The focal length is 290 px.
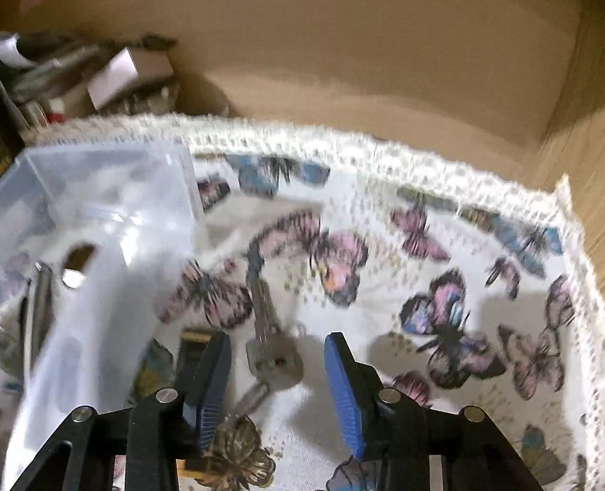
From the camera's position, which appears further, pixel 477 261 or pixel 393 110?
pixel 393 110

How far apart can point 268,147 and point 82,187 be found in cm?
15.9

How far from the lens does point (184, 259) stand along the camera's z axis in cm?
17.9

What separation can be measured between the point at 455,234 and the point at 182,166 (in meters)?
0.199

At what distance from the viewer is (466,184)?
0.229 meters

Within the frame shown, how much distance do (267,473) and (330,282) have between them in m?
0.115

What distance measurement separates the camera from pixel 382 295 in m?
0.173

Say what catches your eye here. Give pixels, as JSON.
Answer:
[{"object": "bin", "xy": [105, 180]}]

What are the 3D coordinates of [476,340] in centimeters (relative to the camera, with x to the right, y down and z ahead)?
(11.3, 5.7, 15.5)

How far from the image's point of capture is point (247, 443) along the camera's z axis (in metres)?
0.115

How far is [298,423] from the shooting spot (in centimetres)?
12.4

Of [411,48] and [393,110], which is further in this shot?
[393,110]

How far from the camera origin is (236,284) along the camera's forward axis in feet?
0.560

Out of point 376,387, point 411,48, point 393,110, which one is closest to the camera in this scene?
point 376,387

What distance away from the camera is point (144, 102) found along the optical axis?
0.240 meters

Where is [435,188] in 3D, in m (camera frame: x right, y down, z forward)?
(0.117, -0.052, 0.234)

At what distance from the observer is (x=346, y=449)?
116 mm

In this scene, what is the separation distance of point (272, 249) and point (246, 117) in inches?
8.15
